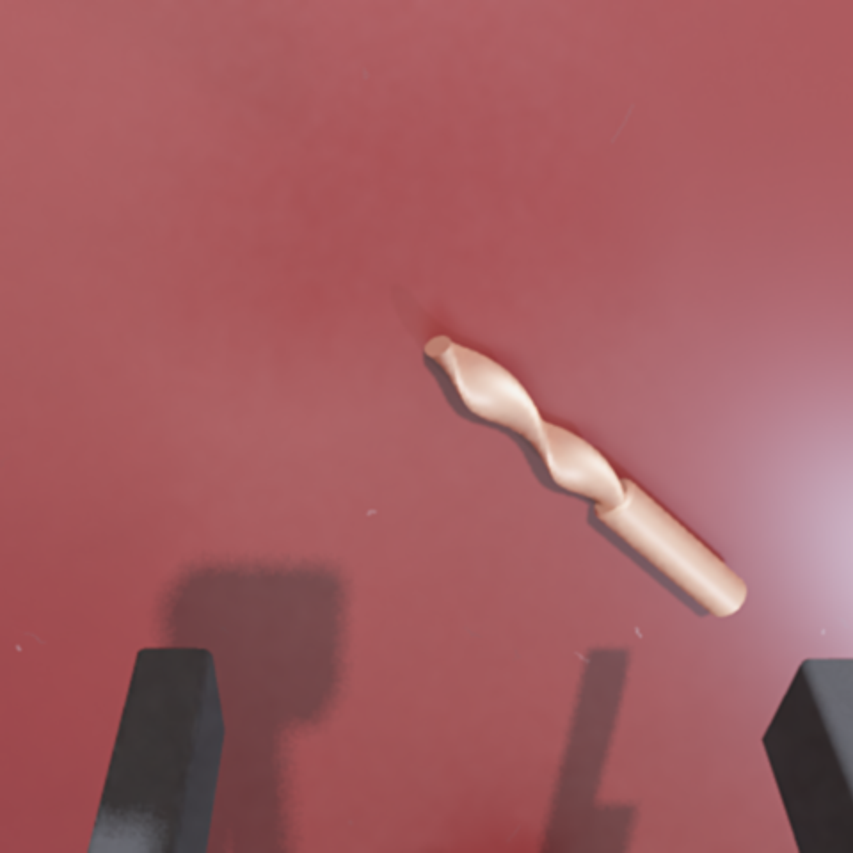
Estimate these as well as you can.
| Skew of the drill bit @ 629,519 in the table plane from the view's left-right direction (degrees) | 45 |
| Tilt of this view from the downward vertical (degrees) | 31 |
